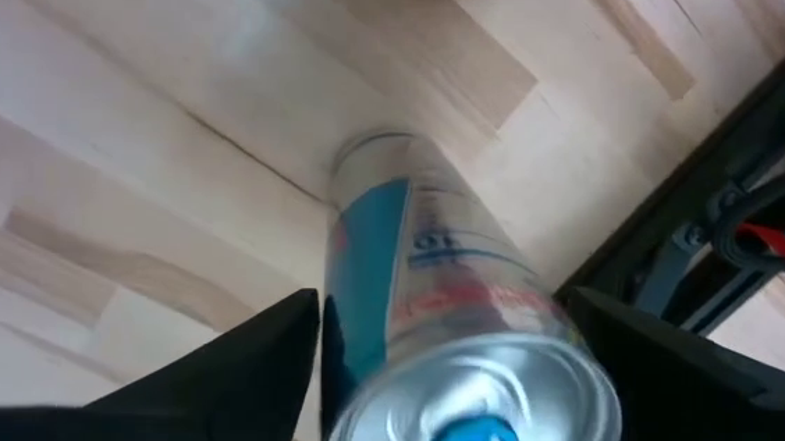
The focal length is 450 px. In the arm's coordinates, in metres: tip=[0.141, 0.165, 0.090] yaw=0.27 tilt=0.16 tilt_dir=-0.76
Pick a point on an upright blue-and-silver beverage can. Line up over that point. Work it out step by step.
Upright blue-and-silver beverage can: at (441, 334)
Spot straight below the gripper: (452, 313)
Offset right in the picture ~ -0.008 m
Offset up in the picture ~ 0.023 m, ignoring height (the point only appears below the landing spot because of the viewpoint)
Picture right, in the arm's axes = (cos(yaw), sin(yaw)) = (cos(0.27), sin(0.27)) = (0.964, 0.267)
Picture up, in the arm's axes = (-sin(yaw), cos(yaw)) = (-0.267, 0.964)
Move = offset right * picture right + offset up * picture up = -0.008 * (0.964, 0.267) + 0.023 * (-0.267, 0.964) = (-0.014, 0.020) m
Goal = tip + move = (0.141, 0.165) + (-0.014, 0.020) = (0.127, 0.185) m
Length of the move = sqrt((-0.014)**2 + 0.020**2) = 0.024 m
Already lined up (within 0.02 m)? 0.024 >= 0.02, so no
